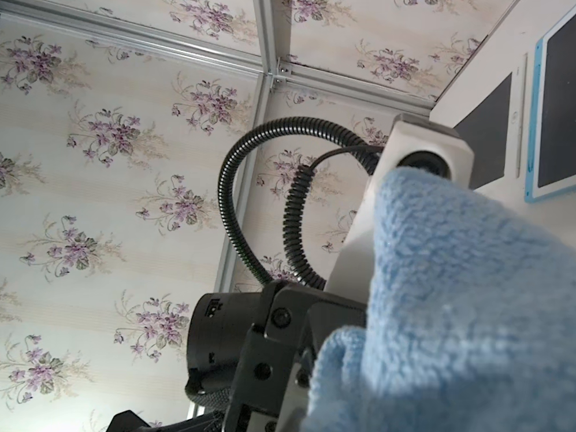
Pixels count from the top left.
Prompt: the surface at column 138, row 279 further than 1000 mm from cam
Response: No

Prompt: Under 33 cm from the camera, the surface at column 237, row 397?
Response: Yes

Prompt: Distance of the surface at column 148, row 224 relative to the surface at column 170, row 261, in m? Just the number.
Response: 0.084

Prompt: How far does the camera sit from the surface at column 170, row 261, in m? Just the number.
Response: 0.872

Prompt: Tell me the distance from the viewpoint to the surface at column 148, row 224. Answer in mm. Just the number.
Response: 884

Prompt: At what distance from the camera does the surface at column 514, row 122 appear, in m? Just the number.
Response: 0.430

